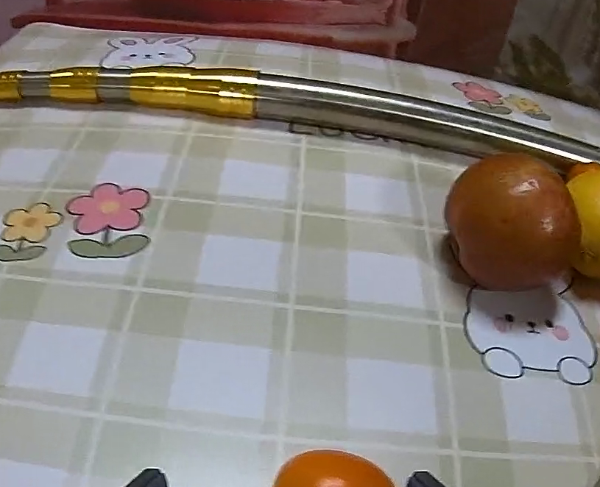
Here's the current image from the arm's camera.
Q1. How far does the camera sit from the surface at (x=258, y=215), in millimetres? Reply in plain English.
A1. It's about 269 mm away.

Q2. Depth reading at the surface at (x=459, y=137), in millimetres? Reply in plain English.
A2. Its depth is about 327 mm.

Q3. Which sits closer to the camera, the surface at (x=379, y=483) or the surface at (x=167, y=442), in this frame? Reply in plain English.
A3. That would be the surface at (x=379, y=483).

